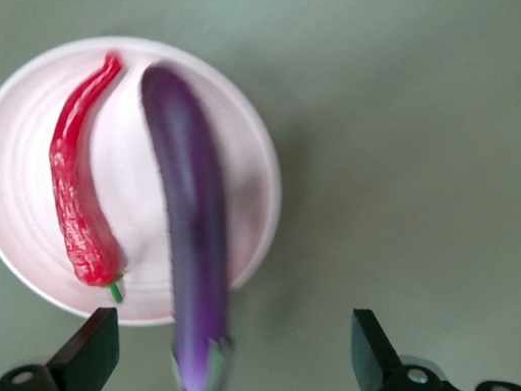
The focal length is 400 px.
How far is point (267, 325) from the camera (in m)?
0.319
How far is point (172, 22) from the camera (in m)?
0.255
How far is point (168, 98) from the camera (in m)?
0.236
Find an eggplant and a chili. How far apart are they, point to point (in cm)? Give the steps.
Eggplant: at (189, 216), depth ~ 23.9 cm
Chili: at (75, 184), depth ~ 25.9 cm
Difference in the image plane ~ 8.1 cm
Depth difference = 25.9 - 23.9 = 2.0 cm
Total distance = sqrt(difference in the image plane**2 + depth difference**2) = sqrt(8.1**2 + 2.0**2) = 8.3 cm
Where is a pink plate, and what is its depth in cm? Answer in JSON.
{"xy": [9, 134], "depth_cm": 26.1}
